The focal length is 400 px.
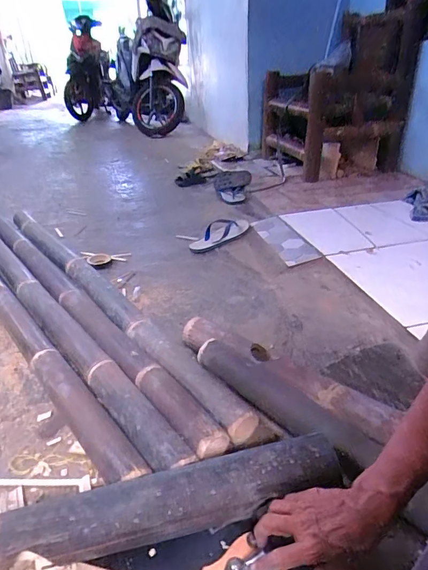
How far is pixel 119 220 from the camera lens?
70.57 inches

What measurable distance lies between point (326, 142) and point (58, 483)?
1.868m

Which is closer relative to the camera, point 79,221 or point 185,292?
point 185,292

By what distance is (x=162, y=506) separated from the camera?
54.1 centimetres

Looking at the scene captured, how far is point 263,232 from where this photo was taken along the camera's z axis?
1.488 metres

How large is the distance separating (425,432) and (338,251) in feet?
2.914

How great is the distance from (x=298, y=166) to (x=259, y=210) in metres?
0.580

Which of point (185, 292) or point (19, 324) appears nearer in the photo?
point (19, 324)

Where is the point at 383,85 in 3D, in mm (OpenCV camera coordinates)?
(830, -976, 1956)

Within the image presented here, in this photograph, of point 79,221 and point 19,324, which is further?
point 79,221

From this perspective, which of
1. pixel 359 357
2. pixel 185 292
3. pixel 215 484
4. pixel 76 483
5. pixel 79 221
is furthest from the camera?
pixel 79 221

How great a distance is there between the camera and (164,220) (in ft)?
5.908

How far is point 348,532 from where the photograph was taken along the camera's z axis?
46.8 cm

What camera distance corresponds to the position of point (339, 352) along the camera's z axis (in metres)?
0.931

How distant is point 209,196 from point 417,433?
1630 millimetres

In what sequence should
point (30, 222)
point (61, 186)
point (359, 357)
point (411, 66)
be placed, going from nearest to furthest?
point (359, 357), point (30, 222), point (411, 66), point (61, 186)

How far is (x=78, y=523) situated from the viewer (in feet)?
1.741

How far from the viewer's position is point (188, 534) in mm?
556

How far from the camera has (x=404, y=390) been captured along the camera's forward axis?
31.98 inches

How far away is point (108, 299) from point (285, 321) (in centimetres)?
48.1

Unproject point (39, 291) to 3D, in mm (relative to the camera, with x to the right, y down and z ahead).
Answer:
(-487, 17, 1119)

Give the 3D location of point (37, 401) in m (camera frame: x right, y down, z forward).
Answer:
(-0.378, 0.249, 0.859)

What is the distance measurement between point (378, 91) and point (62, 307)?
1807mm
